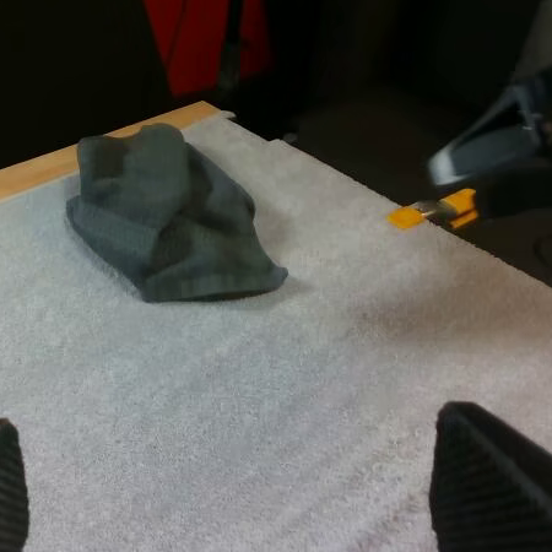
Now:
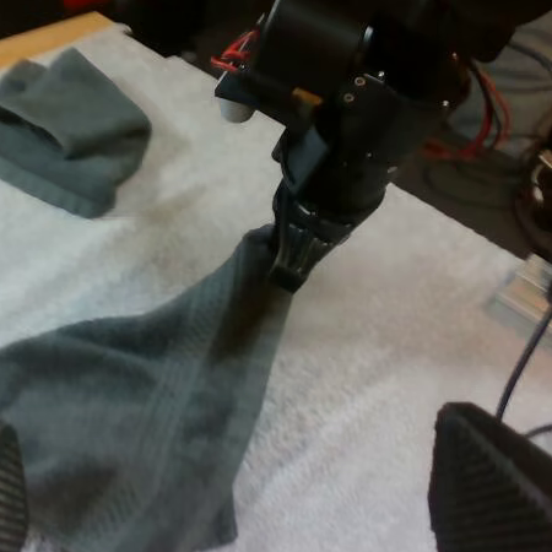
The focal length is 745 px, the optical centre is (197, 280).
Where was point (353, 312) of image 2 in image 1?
[462, 388]
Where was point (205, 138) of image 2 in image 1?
[308, 216]
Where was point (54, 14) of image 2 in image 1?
[163, 102]
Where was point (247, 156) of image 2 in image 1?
[349, 233]
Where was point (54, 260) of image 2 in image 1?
[165, 333]
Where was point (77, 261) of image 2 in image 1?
[187, 335]
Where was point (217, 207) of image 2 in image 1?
[321, 283]
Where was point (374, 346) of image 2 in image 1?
hidden
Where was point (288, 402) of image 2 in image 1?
[396, 479]
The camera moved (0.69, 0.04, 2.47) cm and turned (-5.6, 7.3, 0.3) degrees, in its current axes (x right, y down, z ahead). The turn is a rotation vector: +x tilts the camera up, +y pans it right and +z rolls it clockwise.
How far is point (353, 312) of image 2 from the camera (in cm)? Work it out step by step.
Same point in image 1: (462, 388)
Lens distortion: small
With the camera's turn undone = (462, 388) rotated by (5.6, -7.3, -0.3) degrees = (358, 311)
Disparity in x = 358 - 353 = 5 px, too small to triangulate
Depth ≈ 59.7 cm
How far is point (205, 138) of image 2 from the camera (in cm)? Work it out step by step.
Same point in image 1: (308, 216)
Lens distortion: small
With the camera's turn undone = (308, 216) rotated by (5.6, -7.3, -0.3) degrees = (212, 142)
Disparity in x = 212 - 205 = 7 px, too small to triangulate
Depth ≈ 73.6 cm
